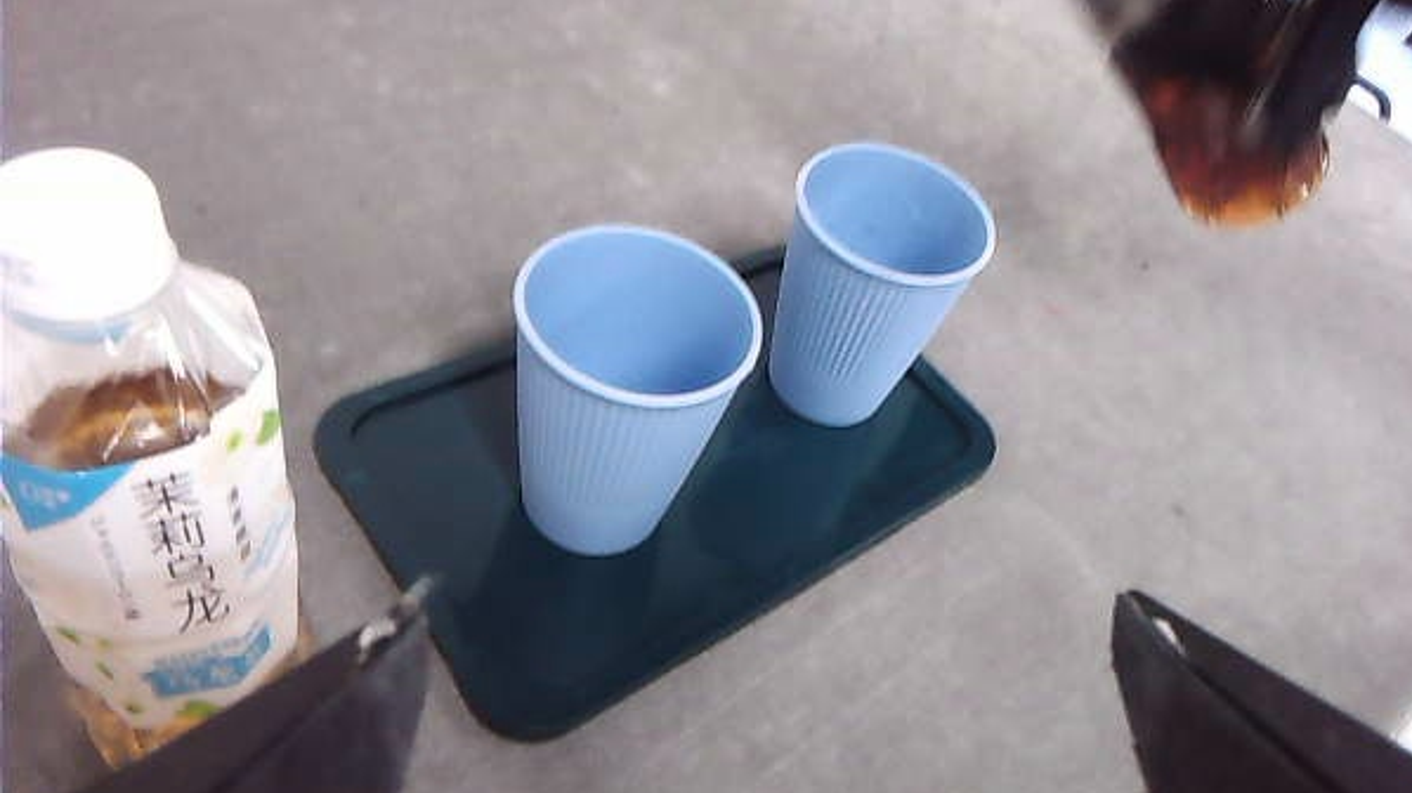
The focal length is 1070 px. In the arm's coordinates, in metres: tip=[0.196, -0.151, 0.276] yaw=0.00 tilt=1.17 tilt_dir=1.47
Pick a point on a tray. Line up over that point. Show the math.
Tray: pixel (711, 584)
Where the gripper would land: below the picture
Gap right in the picture ≈ 0.028 m
Gap up in the picture ≈ 0.177 m
Picture right, in the arm's axes = (cos(yaw), sin(yaw)) = (cos(0.00), sin(0.00)) = (1.000, 0.000)
Picture up, in the arm's axes = (-sin(yaw), cos(yaw)) = (0.000, 1.000)
Move = gap right × picture right + gap up × picture up = 0.028 × (1.000, 0.000) + 0.177 × (0.000, 1.000) = (0.028, 0.177) m
Target = tip + move = (0.196, -0.151) + (0.028, 0.177) = (0.224, 0.026) m
Distance to move = √(0.028² + 0.177²) = 0.179 m
Already lined up (within 0.02 m)? 0.179 ≥ 0.02, so no
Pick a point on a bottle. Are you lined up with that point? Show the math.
Bottle: pixel (140, 489)
Where the gripper would land: below the picture
Gap right in the picture ≈ -0.113 m
Gap up in the picture ≈ 0.074 m
Picture right, in the arm's axes = (cos(yaw), sin(yaw)) = (cos(0.00), sin(0.00)) = (1.000, 0.000)
Picture up, in the arm's axes = (-sin(yaw), cos(yaw)) = (0.000, 1.000)
Move = gap right × picture right + gap up × picture up = -0.113 × (1.000, 0.000) + 0.074 × (0.000, 1.000) = (-0.113, 0.074) m
Target = tip + move = (0.196, -0.151) + (-0.113, 0.074) = (0.083, -0.077) m
Distance to move = √((-0.113)² + 0.074²) = 0.135 m
Lined up (within 0.02 m)? 0.135 ≥ 0.02, so no
